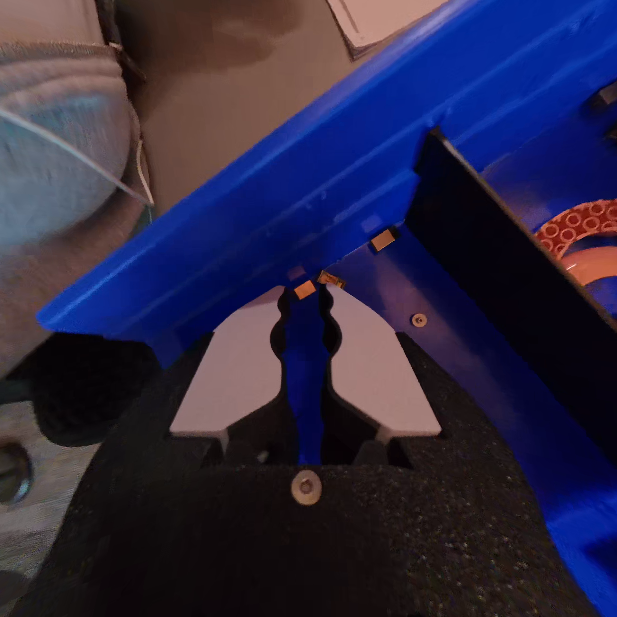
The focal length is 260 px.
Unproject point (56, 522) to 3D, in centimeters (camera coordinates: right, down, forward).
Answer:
(-102.7, 87.2, 105.4)

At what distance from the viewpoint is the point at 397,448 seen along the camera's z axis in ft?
0.200

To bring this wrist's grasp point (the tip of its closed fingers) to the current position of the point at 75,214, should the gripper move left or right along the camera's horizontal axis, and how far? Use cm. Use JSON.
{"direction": "left", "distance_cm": 12.1}

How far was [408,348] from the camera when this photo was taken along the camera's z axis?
0.087 metres

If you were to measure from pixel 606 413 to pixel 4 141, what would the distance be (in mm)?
257

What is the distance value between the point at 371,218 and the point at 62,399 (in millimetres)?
300

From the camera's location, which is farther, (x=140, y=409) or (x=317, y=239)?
(x=317, y=239)

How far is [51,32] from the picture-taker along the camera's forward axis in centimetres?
11.6

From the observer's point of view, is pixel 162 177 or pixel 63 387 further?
pixel 63 387

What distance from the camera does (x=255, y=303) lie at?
10.9 cm

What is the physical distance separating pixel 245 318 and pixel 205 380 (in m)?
0.031

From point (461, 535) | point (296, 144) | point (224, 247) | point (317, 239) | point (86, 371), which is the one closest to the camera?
point (461, 535)

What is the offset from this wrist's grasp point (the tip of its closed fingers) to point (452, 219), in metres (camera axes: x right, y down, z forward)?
(0.062, -0.027, -0.034)

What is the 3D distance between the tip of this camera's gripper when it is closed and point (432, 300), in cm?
7.5

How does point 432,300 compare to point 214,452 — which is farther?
point 432,300

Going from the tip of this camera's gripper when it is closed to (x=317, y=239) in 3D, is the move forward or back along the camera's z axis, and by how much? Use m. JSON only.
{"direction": "back", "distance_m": 0.023}

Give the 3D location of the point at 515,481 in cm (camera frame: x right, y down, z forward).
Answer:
(4.3, 3.6, 5.4)

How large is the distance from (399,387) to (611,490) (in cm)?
15.8

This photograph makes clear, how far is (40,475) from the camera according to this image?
3.574 ft

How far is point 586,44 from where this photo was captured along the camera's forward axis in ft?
0.299

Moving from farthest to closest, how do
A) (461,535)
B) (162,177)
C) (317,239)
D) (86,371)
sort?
(86,371) → (162,177) → (317,239) → (461,535)

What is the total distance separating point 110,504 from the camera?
50mm

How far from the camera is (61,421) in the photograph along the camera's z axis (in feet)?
0.759

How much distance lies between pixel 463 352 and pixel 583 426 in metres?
0.065

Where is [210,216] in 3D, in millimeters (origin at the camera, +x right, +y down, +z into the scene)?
(-28, -26, 74)

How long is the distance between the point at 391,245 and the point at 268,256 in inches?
3.28

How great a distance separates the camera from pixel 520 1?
6.3 cm
